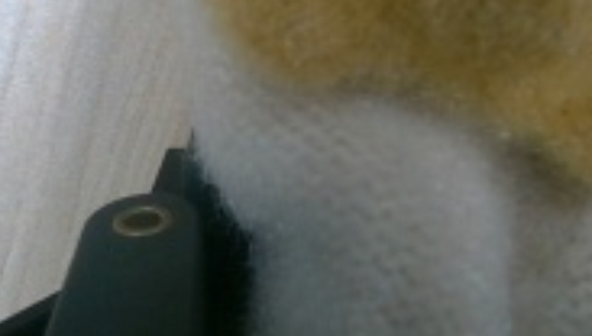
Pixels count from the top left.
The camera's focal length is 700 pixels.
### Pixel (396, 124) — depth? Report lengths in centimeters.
6.5 cm

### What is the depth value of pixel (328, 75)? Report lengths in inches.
2.6 in

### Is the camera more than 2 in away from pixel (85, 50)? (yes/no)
Yes

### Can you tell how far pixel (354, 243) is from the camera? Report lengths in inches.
2.6 in

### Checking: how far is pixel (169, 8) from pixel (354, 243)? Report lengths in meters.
0.066 m

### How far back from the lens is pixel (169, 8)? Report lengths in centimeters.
11.7 cm

